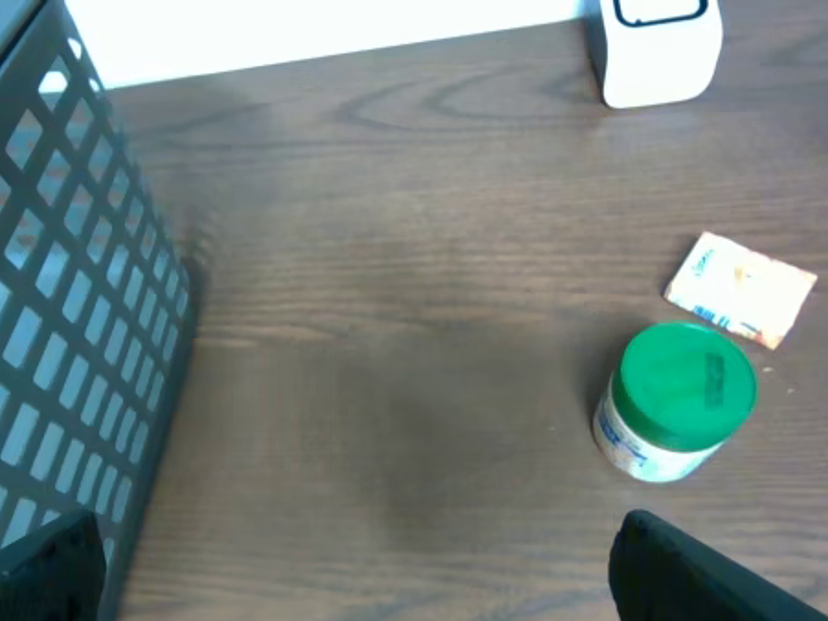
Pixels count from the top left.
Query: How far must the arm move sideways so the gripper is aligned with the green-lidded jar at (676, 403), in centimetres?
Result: Best guess: 16.5 centimetres right.
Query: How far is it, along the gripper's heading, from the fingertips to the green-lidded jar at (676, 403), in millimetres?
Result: Roughly 186 millimetres ahead of the tips.
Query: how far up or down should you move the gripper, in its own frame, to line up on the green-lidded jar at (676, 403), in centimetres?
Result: The gripper should go 9.4 centimetres down.
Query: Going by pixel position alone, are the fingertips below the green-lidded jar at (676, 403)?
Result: Yes.
